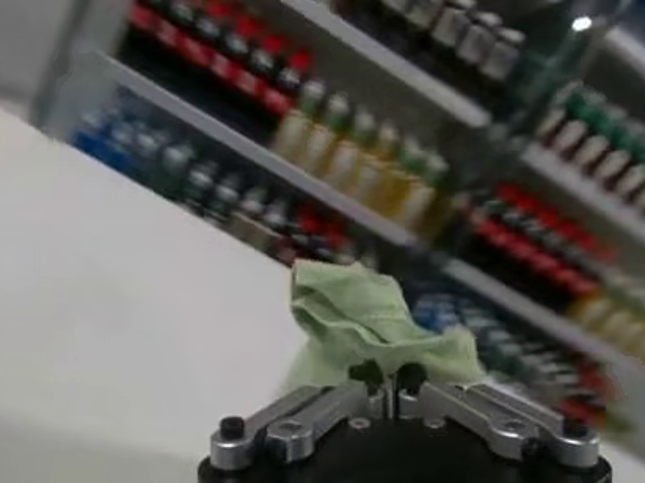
Prompt: More than 4 m between the camera and the spot at pixel (41, 38)? (Y/N)
Response: N

Prompt: More than 0.2 m between the camera and the spot at pixel (173, 287)? (Y/N)
Response: Y

Prompt: More than 0.87 m between the camera and the spot at pixel (499, 124)? (Y/N)
Response: Y

Prompt: More than 0.6 m between the camera and the spot at pixel (465, 157)? (Y/N)
Response: Y

Prompt: More than 3.1 m between the camera and the spot at pixel (543, 300)? (Y/N)
Response: N

Prompt: More than 0.7 m between the camera and the spot at pixel (520, 168)? (Y/N)
Response: Y

Prompt: How far from the camera would you say the spot at pixel (604, 323) is in meters?
Response: 1.45

